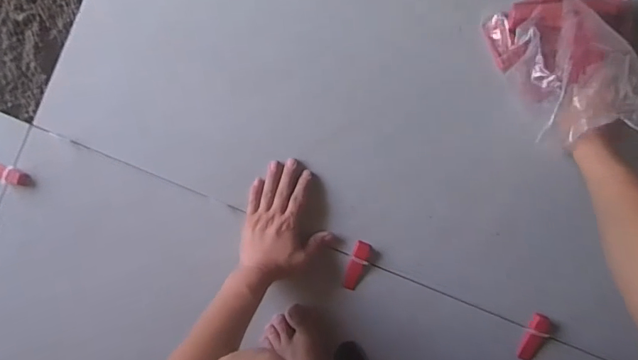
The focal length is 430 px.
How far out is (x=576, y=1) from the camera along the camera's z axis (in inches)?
23.59

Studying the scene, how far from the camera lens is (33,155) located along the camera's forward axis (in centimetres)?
66.2

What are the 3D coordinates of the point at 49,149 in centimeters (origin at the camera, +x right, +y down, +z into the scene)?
(-41.3, -4.6, 66.4)

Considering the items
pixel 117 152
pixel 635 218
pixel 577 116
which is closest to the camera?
pixel 635 218

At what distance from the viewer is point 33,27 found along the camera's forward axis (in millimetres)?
669

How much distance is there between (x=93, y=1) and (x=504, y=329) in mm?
839

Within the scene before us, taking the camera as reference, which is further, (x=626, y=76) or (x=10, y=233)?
(x=10, y=233)

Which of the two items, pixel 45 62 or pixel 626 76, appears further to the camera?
pixel 45 62

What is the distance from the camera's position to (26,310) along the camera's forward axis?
672 mm

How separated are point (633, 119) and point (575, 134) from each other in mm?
63

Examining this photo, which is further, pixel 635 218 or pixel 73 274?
pixel 73 274

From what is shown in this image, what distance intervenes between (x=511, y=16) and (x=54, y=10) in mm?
696

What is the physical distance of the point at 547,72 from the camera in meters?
0.581

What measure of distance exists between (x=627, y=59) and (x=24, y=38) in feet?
2.792

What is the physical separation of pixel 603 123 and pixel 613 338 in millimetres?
338

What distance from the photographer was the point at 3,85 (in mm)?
667

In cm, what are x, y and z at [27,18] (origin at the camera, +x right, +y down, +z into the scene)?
(-45.0, -24.8, 67.0)

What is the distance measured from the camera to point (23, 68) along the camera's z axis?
2.193 ft

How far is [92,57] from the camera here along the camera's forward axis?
27.18 inches

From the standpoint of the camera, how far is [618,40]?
557mm

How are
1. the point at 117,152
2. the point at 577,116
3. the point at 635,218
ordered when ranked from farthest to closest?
the point at 117,152
the point at 577,116
the point at 635,218

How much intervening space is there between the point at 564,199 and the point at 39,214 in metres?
0.810

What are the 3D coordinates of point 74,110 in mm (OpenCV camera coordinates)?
(-383, -109, 680)
